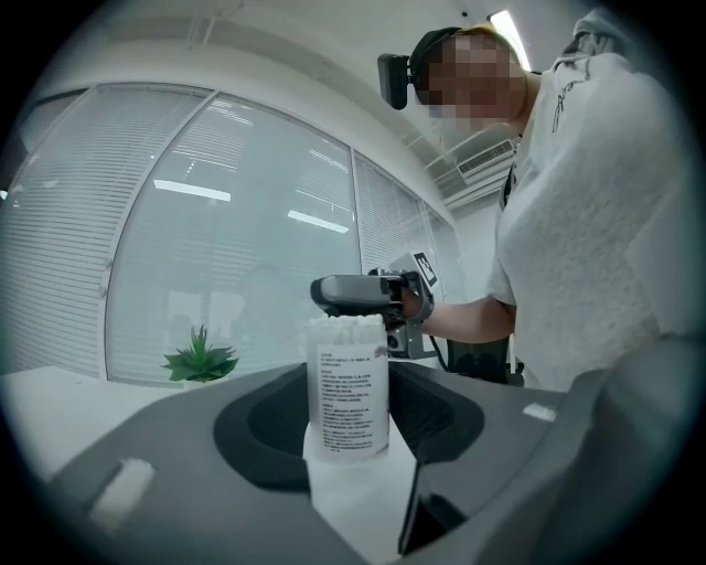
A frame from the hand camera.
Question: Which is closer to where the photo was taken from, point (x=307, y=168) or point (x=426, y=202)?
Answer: point (x=307, y=168)

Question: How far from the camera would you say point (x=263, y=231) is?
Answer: I'd estimate 61.9 cm.

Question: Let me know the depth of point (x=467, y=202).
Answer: Around 221.7 cm.

